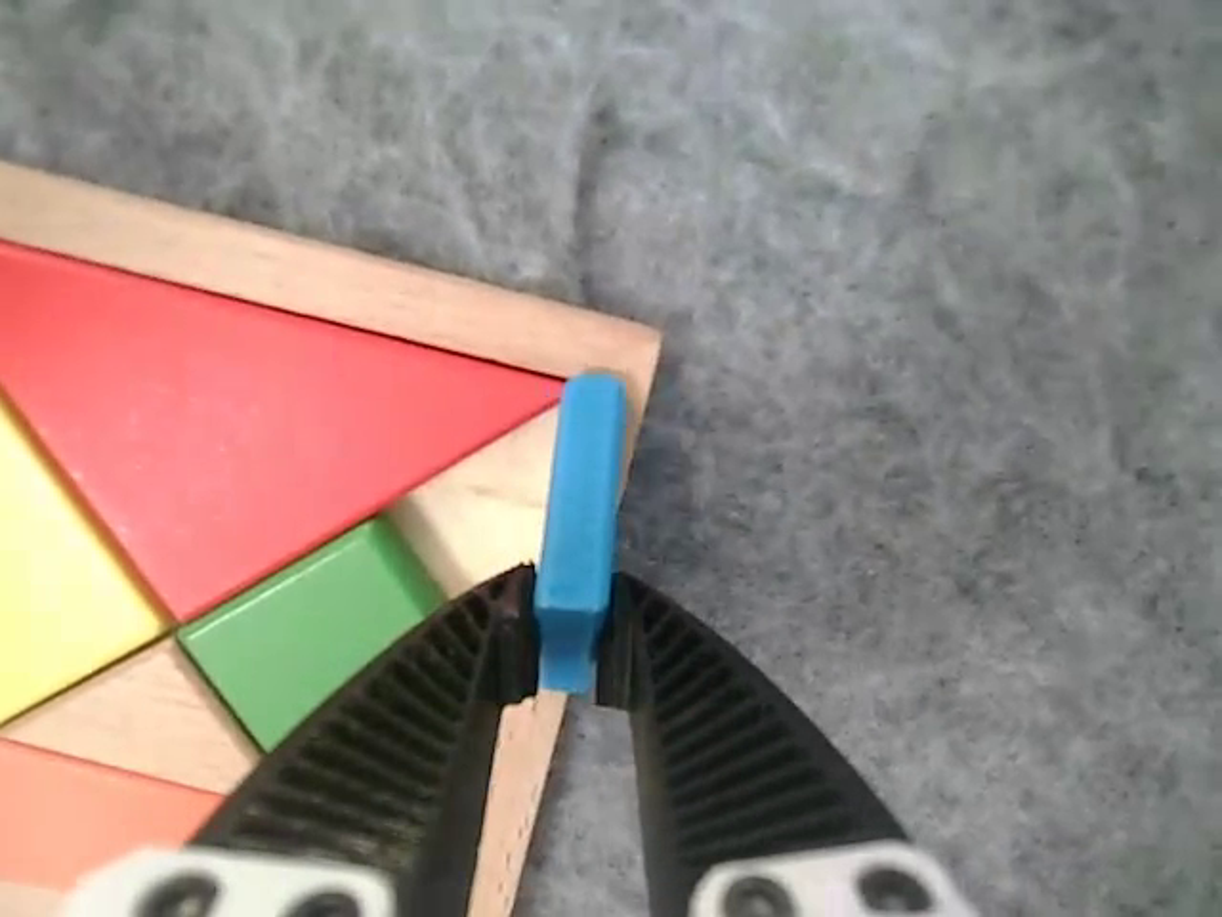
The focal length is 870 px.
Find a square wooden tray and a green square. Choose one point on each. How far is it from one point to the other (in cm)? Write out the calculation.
Square wooden tray: at (363, 285), depth ~ 12.1 cm
Green square: at (306, 633), depth ~ 13.5 cm
Offset in the image plane ~ 5.3 cm
Depth offset = 13.5 - 12.1 = 1.4 cm
Distance = sqrt(offset in the image plane**2 + depth offset**2) = sqrt(5.3**2 + 1.4**2) = 5.5 cm
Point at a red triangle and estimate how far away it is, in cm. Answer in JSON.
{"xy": [247, 411], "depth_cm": 12.6}
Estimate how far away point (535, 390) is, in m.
0.125
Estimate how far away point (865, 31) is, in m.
0.124
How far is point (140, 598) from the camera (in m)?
0.132
